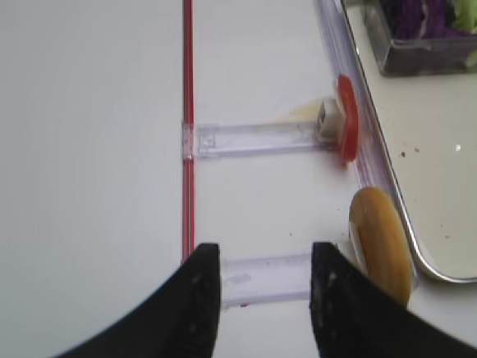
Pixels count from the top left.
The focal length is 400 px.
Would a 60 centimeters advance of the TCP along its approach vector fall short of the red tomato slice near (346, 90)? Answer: no
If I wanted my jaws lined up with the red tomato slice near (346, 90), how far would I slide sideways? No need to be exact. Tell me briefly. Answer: 8 centimeters to the right or so.
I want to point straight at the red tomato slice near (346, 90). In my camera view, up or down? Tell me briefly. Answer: It has to go up to point at the red tomato slice near (346, 90).
